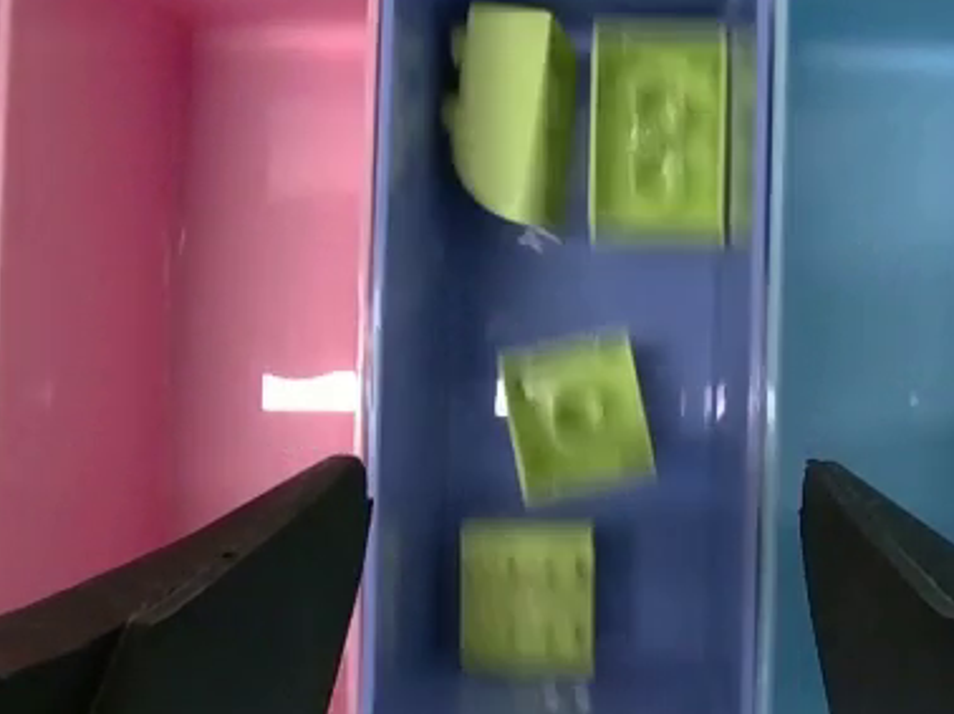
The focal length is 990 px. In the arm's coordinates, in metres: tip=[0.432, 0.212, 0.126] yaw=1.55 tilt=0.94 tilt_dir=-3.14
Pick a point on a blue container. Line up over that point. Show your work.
Blue container: at (470, 288)
Spot straight below the gripper: (608, 464)
Offset right in the picture ~ -0.036 m
Offset up in the picture ~ 0.044 m
Picture right, in the arm's axes = (cos(yaw), sin(yaw)) = (cos(1.55), sin(1.55)) = (0.021, 1.000)
Picture up, in the arm's axes = (-sin(yaw), cos(yaw)) = (-1.000, 0.021)
Move = offset right * picture right + offset up * picture up = -0.036 * (0.021, 1.000) + 0.044 * (-1.000, 0.021) = (-0.045, -0.035) m
Target = tip + move = (0.432, 0.212) + (-0.045, -0.035) = (0.387, 0.177) m
Distance to move = sqrt((-0.045)**2 + (-0.035)**2) = 0.057 m
Lined up to begin with (within 0.02 m)? 0.057 >= 0.02, so no
